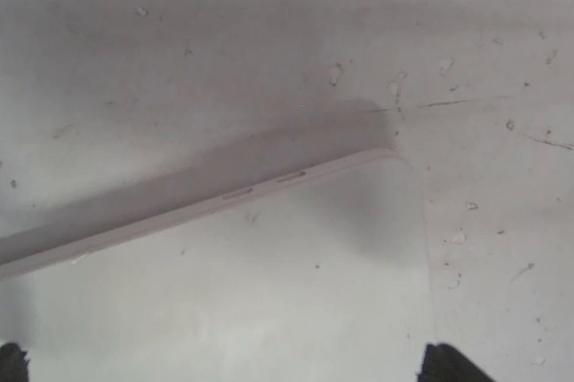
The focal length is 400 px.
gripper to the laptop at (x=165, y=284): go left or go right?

Left, as far as I can tell.

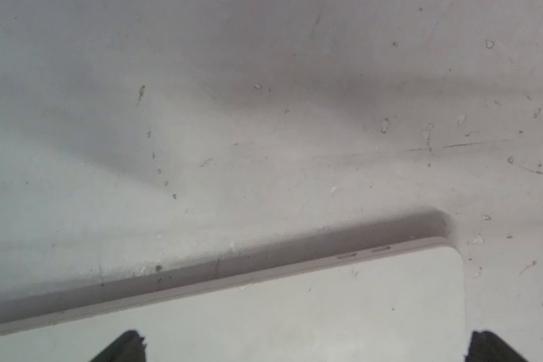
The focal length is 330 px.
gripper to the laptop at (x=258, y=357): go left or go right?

Left, as far as I can tell.

